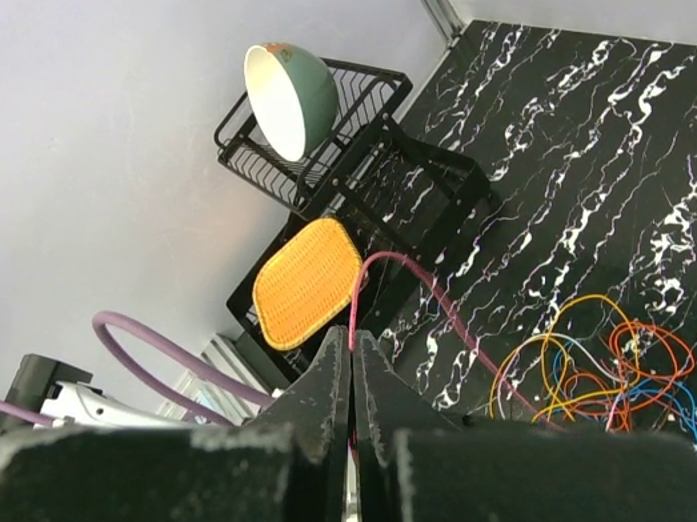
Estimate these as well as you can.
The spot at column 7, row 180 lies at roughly 67.6cm from the camera.
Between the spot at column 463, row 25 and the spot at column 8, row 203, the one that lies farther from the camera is the spot at column 463, row 25.
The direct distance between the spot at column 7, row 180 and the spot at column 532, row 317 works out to 69.4cm.
